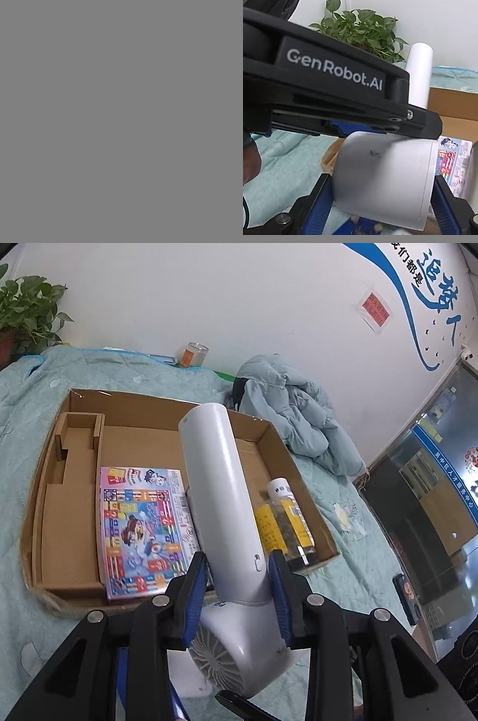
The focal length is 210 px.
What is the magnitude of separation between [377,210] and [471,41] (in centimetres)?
98.9

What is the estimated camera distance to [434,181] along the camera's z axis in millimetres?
104

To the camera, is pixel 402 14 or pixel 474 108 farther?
pixel 402 14

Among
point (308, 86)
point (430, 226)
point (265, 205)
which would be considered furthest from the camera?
point (265, 205)

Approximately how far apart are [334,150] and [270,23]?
31.1 centimetres

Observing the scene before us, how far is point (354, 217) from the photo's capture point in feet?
0.919

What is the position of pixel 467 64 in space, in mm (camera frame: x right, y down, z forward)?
(518, -265, 903)

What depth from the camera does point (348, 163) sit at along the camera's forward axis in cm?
11.9

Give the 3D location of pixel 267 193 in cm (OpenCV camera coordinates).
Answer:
(-18.9, 14.8, 36.9)

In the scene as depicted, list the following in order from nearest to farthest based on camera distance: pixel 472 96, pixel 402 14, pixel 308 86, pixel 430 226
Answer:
pixel 308 86 → pixel 430 226 → pixel 472 96 → pixel 402 14

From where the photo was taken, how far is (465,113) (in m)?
0.494

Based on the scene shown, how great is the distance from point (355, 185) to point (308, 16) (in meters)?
0.989

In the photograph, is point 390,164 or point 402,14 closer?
point 390,164

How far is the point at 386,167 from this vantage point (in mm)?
110

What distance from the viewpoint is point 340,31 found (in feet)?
2.932

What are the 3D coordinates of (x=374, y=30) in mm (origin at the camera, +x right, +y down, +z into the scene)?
(57, -404, 911)

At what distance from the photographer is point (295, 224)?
0.073 m

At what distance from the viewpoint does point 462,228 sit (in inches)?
2.57

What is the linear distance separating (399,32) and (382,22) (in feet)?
0.455

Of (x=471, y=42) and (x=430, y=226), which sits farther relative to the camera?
(x=471, y=42)

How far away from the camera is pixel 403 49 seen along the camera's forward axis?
1031 millimetres

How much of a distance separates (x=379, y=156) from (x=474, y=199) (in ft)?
0.613
